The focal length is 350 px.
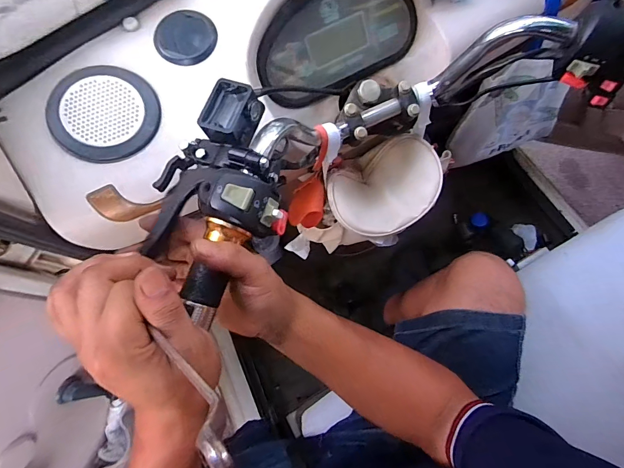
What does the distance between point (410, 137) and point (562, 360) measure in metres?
0.482

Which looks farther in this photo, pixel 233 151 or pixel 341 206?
pixel 341 206

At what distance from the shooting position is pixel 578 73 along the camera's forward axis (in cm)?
34.8

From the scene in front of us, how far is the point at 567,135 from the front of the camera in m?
0.940

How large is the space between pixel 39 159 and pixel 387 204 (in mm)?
460

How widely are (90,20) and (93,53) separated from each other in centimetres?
4.4

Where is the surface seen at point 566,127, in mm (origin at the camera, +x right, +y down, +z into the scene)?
(720, -300, 924)

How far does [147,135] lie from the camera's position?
47.2 cm

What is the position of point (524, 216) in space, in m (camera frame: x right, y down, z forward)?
(0.637, -0.052, 0.990)

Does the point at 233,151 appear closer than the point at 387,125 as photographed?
Yes

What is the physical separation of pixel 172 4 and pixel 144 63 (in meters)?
0.092

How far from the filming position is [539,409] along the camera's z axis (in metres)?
0.578

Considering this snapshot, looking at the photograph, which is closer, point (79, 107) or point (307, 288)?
point (79, 107)

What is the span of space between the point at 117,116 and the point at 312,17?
0.280 m

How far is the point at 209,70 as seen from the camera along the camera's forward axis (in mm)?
494

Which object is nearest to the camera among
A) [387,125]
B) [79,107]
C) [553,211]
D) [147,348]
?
[147,348]

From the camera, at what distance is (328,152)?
48.7 centimetres

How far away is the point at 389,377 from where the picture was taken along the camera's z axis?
373mm

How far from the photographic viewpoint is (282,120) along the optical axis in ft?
1.262

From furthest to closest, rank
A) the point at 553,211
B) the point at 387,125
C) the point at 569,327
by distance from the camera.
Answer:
the point at 553,211, the point at 569,327, the point at 387,125

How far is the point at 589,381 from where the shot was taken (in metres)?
0.563

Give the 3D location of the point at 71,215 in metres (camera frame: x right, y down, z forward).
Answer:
(-0.288, -0.022, 0.467)

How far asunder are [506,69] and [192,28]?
0.479 metres
